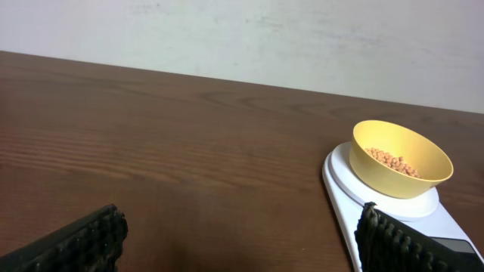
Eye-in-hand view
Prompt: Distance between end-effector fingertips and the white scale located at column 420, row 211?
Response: Roughly 29 centimeters.

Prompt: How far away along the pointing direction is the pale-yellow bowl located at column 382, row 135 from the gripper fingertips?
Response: Around 25 centimeters forward.

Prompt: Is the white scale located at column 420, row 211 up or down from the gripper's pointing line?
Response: In the tool frame, the vertical direction toward the white scale located at column 420, row 211 is down.

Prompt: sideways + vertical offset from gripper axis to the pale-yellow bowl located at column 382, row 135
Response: It's 20 centimeters right and 8 centimeters down in the gripper's frame.

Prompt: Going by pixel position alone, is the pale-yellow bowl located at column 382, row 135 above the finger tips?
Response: Yes.

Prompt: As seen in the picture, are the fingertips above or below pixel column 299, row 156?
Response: In the picture, the fingertips are below pixel column 299, row 156.

